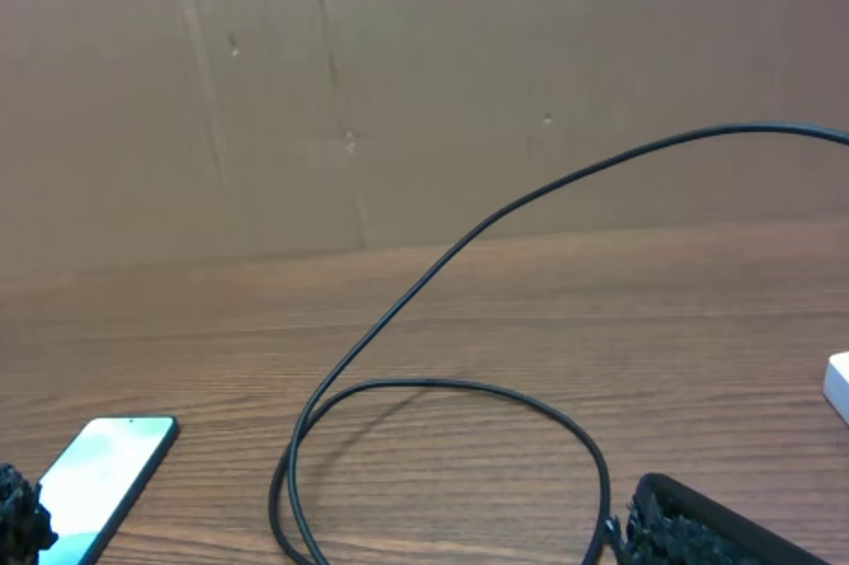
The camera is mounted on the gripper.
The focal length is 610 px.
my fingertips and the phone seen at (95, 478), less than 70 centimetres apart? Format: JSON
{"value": true}
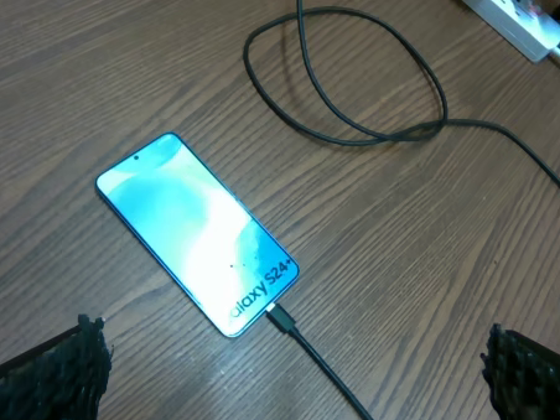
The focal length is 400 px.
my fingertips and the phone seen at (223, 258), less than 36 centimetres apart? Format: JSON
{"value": true}
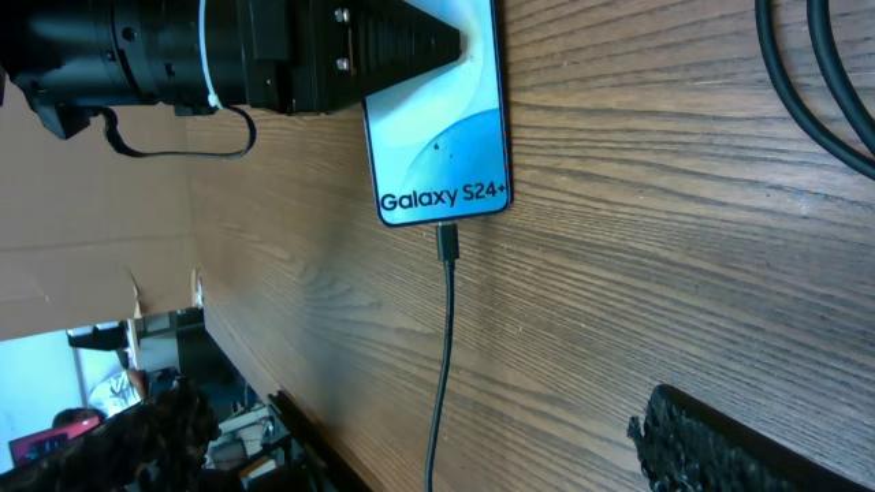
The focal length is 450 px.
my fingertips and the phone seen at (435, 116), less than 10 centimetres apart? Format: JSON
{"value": false}
